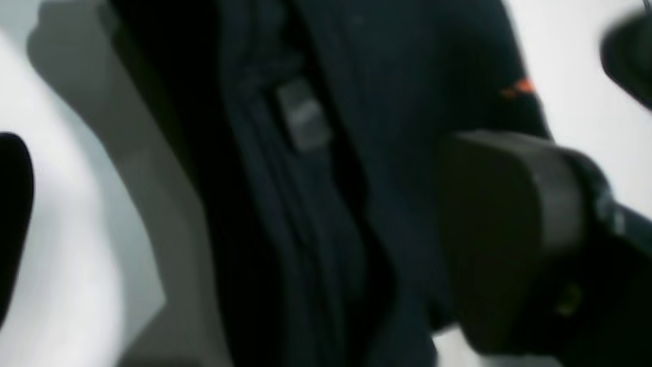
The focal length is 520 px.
Please determine whether the surface at x=206, y=338 is closer to the camera than the surface at x=20, y=345. (yes/no)
no
So how far away from us is the surface at x=45, y=252 in this picture? Use a full sentence.
From the lens, the surface at x=45, y=252 is about 5.7 inches away.
How far away from the viewer does the surface at x=128, y=338 sit? Use a full sentence.
The surface at x=128, y=338 lies at roughly 6.2 inches from the camera.
I need the actual distance from the surface at x=45, y=252 to the surface at x=128, y=338, not the on-screen one. Use a full sentence.
Taking depth into account, the surface at x=45, y=252 and the surface at x=128, y=338 are 1.5 inches apart.
How far apart, point to point, are the surface at x=20, y=345 and the surface at x=32, y=273? Use a full sentence.
A straight line from the surface at x=20, y=345 to the surface at x=32, y=273 would be 0.8 inches long.
How far does the camera sit from the surface at x=78, y=110? Use a full sentence.
The distance from the camera to the surface at x=78, y=110 is 6.2 inches.
please estimate depth for the surface at x=137, y=327
Use a full sentence.
Looking through the camera, the surface at x=137, y=327 is about 6.3 inches away.
